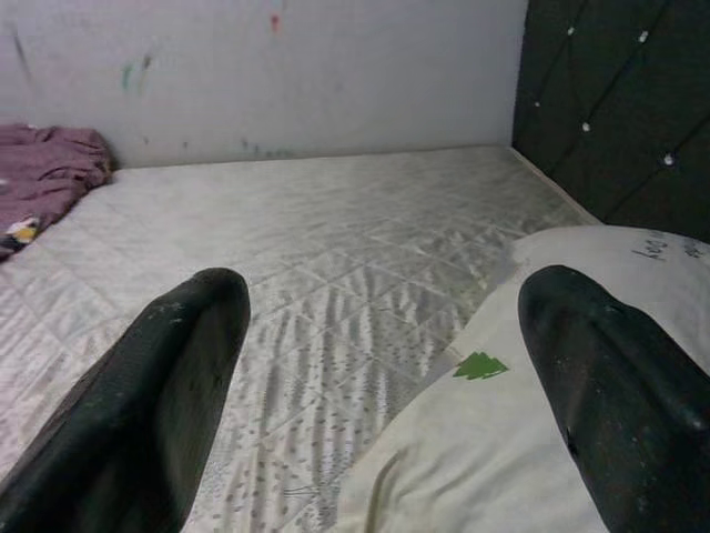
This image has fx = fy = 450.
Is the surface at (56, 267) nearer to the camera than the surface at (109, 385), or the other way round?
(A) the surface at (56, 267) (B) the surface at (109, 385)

(B)

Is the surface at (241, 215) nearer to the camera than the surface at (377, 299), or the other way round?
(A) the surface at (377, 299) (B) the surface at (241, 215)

(A)

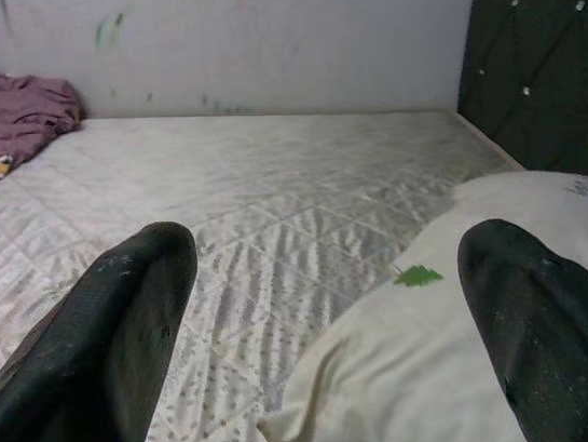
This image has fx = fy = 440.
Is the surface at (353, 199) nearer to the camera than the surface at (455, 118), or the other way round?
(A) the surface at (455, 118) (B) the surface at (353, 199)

(B)

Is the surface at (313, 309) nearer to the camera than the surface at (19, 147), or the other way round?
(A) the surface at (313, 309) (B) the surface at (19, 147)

(A)

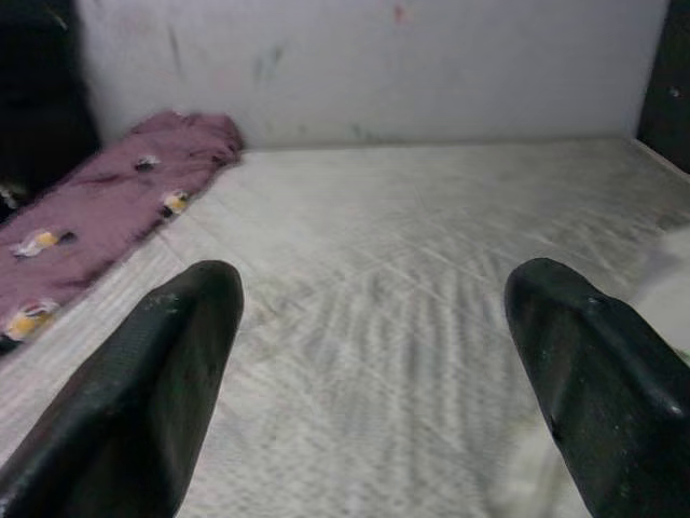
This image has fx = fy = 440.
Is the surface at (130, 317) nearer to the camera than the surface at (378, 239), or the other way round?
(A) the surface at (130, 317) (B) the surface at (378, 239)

(A)

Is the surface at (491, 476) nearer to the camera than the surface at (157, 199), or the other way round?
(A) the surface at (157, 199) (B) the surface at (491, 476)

(B)

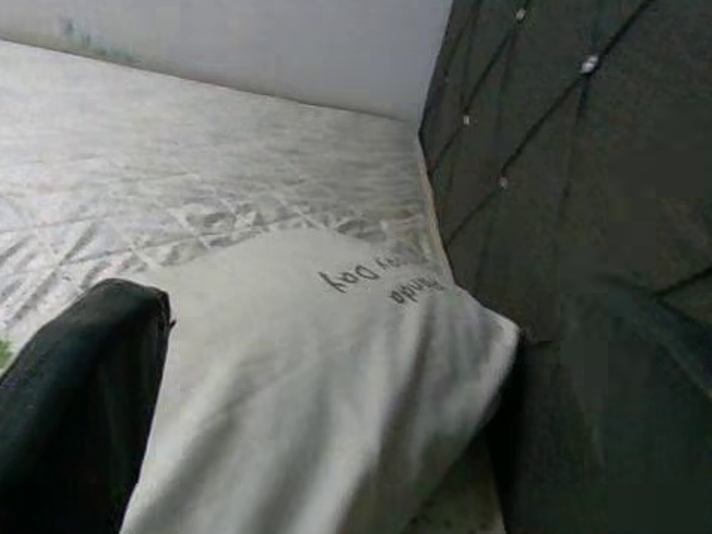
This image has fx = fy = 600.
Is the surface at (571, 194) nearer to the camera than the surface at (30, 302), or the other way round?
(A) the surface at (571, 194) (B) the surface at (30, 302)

(A)

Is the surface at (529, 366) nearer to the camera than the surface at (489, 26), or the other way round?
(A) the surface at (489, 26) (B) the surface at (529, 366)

(B)

